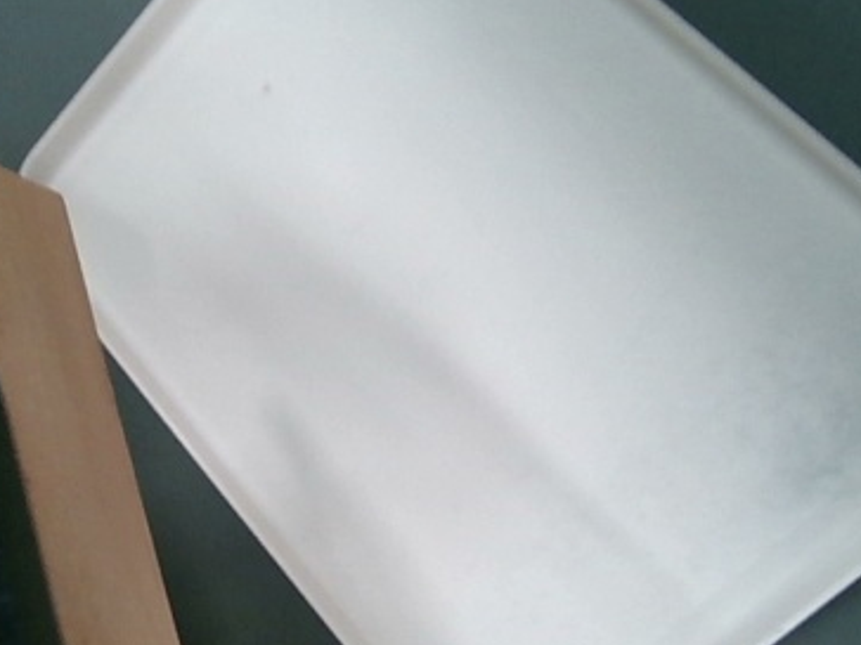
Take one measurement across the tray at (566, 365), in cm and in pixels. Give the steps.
Real size ≈ 28.2 cm
Edges: (222, 489), (742, 72)
Apparent size = sqrt((742 - 222)^2 + (489 - 72)^2) = 667 px
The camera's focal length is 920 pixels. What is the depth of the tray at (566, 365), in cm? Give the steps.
Depth = focal length * real size / apparent size = 920 * 28.2 / 667 = 38.9 cm
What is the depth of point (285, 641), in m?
0.417
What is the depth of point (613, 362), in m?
0.371
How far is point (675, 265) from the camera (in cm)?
36.3
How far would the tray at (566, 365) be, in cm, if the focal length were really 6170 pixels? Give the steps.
Depth = focal length * real size / apparent size = 6170 * 28.2 / 667 = 260.9 cm
